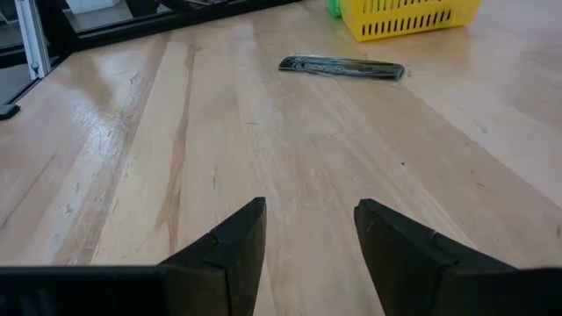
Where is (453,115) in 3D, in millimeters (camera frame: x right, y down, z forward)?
(122, -32, 203)

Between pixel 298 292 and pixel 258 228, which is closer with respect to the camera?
pixel 258 228

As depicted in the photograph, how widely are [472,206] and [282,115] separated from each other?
5.84 inches

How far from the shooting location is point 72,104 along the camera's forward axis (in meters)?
0.331

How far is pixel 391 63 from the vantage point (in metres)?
0.274

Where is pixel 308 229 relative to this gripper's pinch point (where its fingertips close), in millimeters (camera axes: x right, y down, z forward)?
(3, 18, 41)

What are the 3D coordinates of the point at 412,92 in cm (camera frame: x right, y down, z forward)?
(10.6, -5.6, 23.3)

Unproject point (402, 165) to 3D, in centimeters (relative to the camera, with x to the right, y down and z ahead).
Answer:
(7.3, 0.3, 17.4)

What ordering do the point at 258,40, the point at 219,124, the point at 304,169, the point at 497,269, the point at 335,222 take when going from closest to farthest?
the point at 497,269, the point at 335,222, the point at 304,169, the point at 219,124, the point at 258,40

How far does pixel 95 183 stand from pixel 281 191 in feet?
0.464

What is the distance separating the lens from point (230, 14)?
1.712 feet

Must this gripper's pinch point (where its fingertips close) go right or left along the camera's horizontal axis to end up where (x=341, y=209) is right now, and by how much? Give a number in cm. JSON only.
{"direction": "right", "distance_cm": 2.2}

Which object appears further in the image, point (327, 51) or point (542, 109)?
point (327, 51)

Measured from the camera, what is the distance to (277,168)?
190mm

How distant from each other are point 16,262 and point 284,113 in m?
0.199

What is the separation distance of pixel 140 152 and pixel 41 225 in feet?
0.259

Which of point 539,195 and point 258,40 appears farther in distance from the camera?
point 258,40

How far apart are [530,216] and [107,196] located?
0.246m

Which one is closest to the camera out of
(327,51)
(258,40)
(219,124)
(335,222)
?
(335,222)

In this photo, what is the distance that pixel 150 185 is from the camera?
197 mm

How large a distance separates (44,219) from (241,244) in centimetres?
19.0

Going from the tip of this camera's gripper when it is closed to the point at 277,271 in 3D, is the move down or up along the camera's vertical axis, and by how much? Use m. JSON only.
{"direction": "down", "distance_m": 0.034}

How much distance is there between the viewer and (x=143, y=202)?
18.5cm

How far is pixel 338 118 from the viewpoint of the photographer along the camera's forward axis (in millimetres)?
223

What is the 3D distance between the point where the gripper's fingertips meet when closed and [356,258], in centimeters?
4.4

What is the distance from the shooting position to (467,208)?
144mm

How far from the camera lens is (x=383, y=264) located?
84 millimetres
